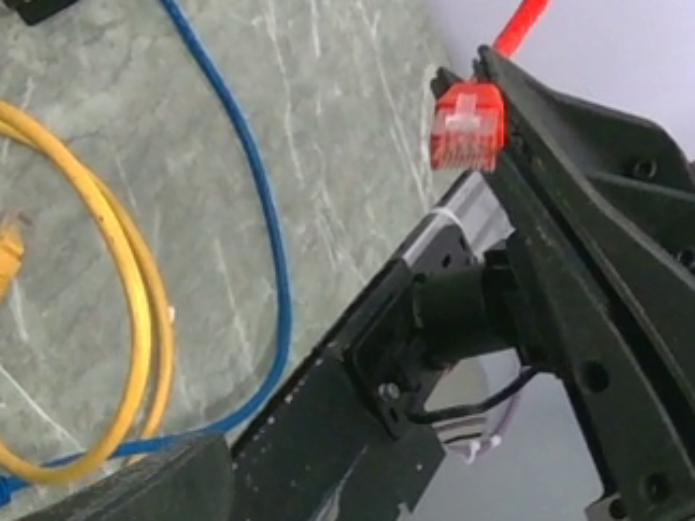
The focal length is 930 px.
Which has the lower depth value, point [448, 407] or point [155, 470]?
point [155, 470]
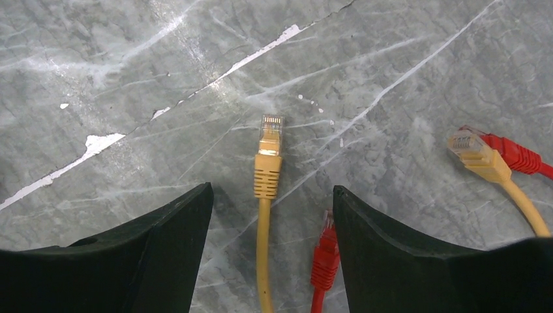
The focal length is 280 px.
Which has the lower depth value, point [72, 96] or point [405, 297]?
point [405, 297]
